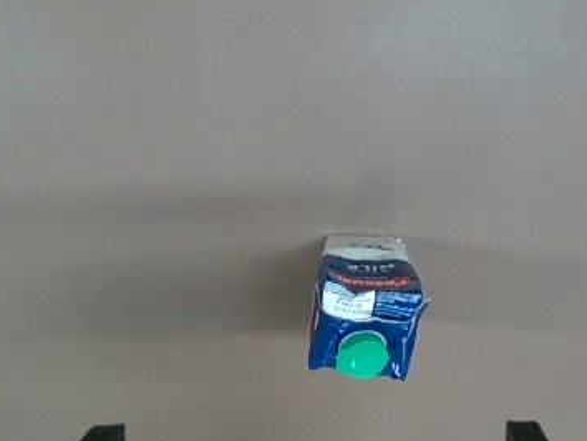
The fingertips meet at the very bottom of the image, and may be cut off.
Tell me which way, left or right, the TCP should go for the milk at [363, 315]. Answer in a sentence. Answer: To line up with the milk at [363, 315], the gripper must shift right.
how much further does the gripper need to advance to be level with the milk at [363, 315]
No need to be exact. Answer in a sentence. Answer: The gripper's remaining advance to be level with the milk at [363, 315] is 10 in.
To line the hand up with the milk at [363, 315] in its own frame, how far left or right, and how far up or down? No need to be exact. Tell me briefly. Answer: It's 1 in to the right and 2 in down.
